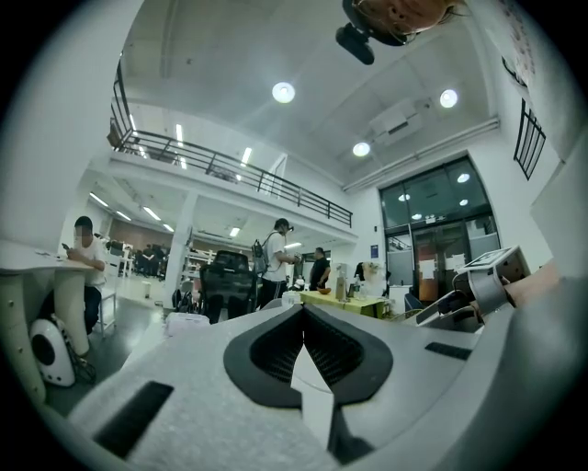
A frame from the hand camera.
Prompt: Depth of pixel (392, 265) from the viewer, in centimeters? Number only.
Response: 431.3

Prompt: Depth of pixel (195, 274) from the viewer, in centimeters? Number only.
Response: 245.8

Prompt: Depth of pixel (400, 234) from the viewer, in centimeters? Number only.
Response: 433.4

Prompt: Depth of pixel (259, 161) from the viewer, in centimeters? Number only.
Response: 562.5

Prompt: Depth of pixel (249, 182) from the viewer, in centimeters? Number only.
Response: 367.9

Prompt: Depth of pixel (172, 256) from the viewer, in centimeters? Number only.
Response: 213.2

